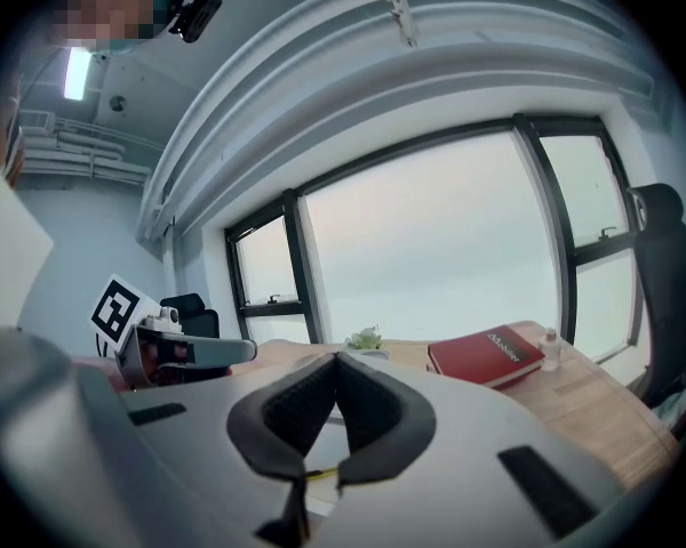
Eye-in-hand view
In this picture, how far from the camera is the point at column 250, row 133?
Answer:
Its depth is about 0.77 metres.
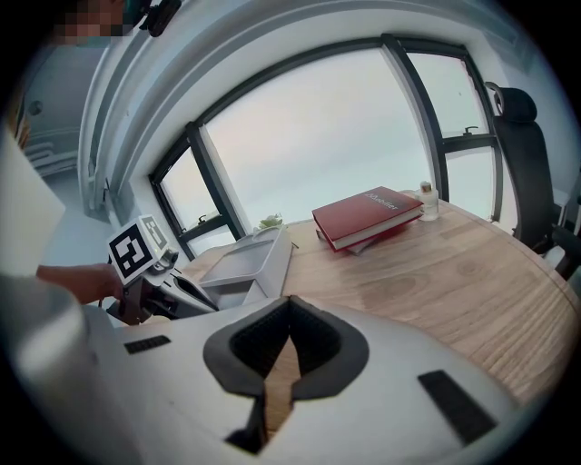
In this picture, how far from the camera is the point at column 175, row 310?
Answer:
Its depth is about 0.14 metres.
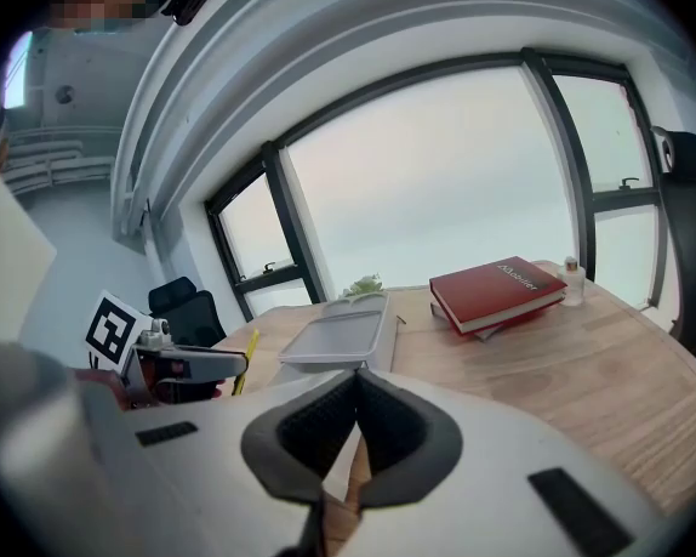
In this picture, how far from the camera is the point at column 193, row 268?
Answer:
Its depth is about 1.33 metres.
